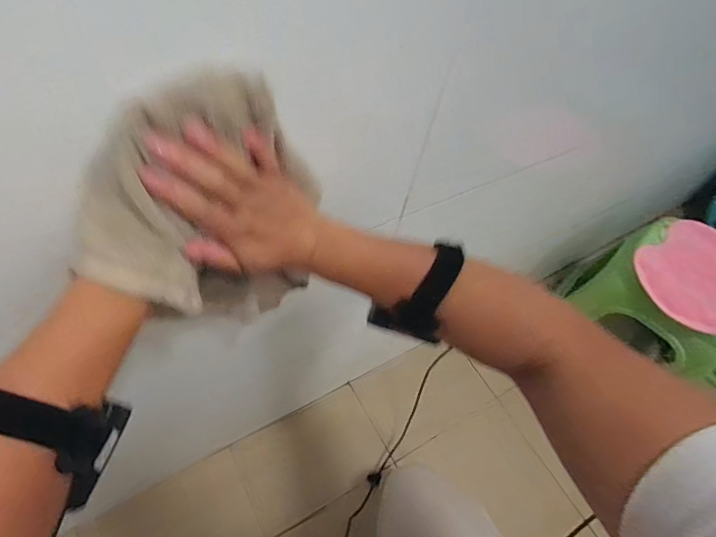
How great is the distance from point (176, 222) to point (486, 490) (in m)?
0.867

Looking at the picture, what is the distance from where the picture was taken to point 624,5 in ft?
3.057

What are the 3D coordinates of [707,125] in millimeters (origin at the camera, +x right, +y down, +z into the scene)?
(750, -308, 942)

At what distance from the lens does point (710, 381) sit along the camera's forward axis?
1009 mm

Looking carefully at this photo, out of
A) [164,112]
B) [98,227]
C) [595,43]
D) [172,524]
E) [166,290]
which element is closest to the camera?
[164,112]

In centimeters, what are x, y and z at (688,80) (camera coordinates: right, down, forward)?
(67.6, -38.6, 89.4)

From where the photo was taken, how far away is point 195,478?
0.838m

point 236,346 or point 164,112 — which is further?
point 236,346

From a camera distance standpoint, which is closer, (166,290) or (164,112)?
(164,112)

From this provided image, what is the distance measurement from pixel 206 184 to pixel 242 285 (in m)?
0.141

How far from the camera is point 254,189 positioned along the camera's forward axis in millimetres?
294

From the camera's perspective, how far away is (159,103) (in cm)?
23.1

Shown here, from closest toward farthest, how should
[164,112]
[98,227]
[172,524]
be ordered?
[164,112]
[98,227]
[172,524]

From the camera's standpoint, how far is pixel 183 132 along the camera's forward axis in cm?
24.6

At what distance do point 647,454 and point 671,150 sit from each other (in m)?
1.086

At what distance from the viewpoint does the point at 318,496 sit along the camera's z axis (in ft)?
2.672

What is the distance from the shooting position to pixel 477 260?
33.5 cm

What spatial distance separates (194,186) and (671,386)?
32.1 cm

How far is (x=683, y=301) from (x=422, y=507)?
564 mm

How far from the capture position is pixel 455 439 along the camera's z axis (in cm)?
90.9

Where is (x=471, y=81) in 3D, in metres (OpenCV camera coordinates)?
(0.302, -0.506, 1.156)

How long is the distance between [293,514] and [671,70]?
117.4 centimetres

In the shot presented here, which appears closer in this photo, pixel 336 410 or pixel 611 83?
pixel 336 410
